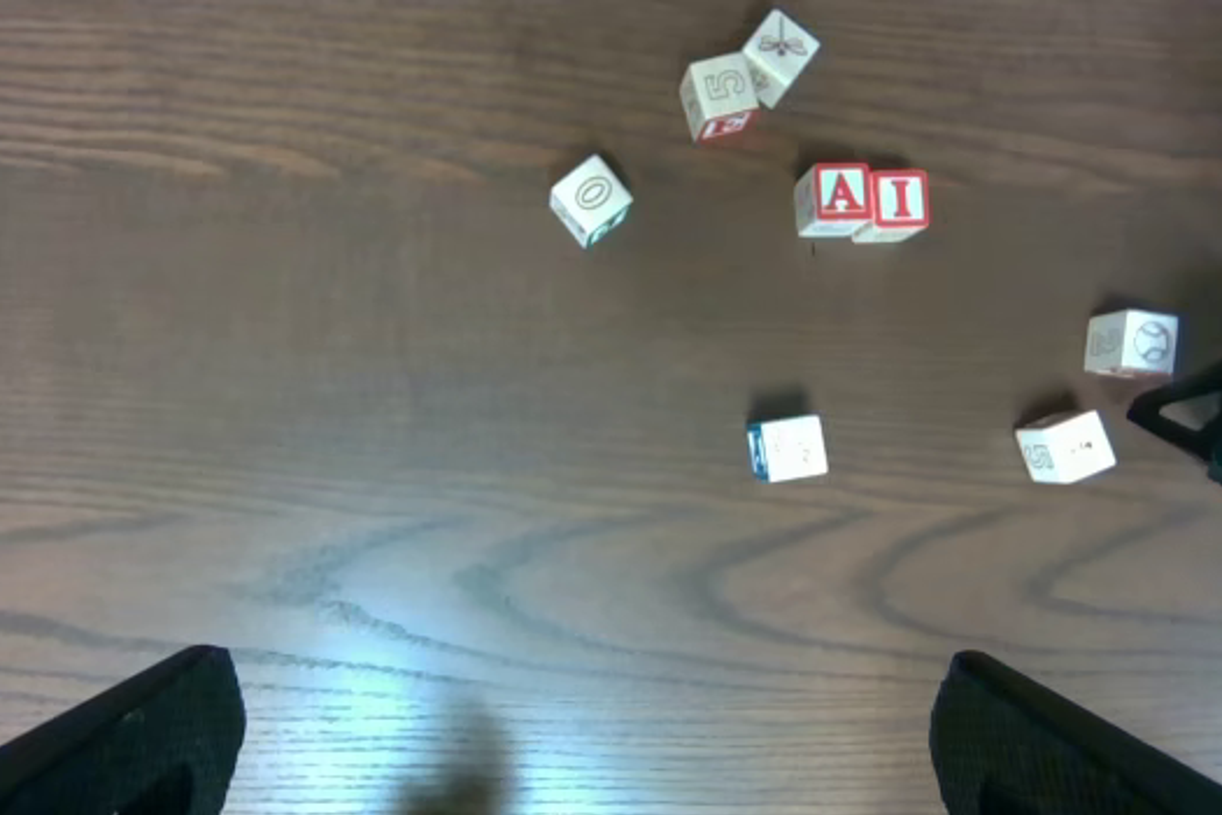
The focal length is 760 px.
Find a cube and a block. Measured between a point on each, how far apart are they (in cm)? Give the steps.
Cube: pixel (1130, 336), depth ≈ 39.7 cm
Block: pixel (587, 196), depth ≈ 37.8 cm
Offset in the image plane ≈ 29.5 cm
Depth offset = 39.7 − 37.8 = 1.9 cm
Distance = √(offset in the image plane² + depth offset²) = √(29.5² + 1.9²) = 29.6 cm
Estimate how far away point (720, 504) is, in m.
0.407
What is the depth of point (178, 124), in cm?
39.7
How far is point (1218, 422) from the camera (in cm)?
33.3
